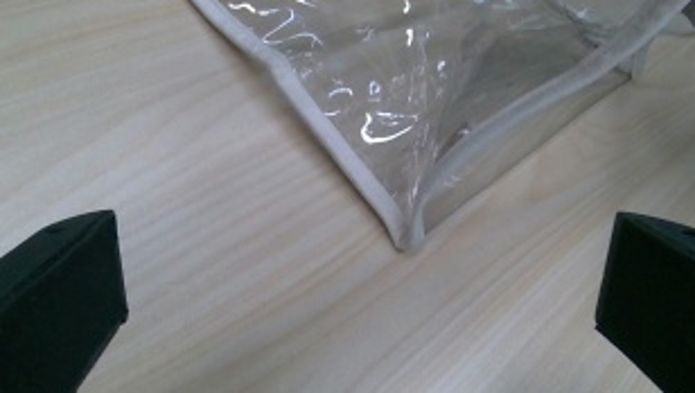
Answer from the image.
Operator: What's the distance from my viewpoint to the spot at pixel (150, 132)? Report lengths in inches. Leave out the unit.
Robot: 7.9
Operator: What depth does the camera see the spot at pixel (186, 330) at? Report lengths in inches. Leave out the unit.
Robot: 6.7
Operator: By how much does the camera's distance to the spot at pixel (526, 143) exceed its distance to the spot at pixel (436, 328)? Report lengths in inches. Leave out the unit.
Robot: 3.0
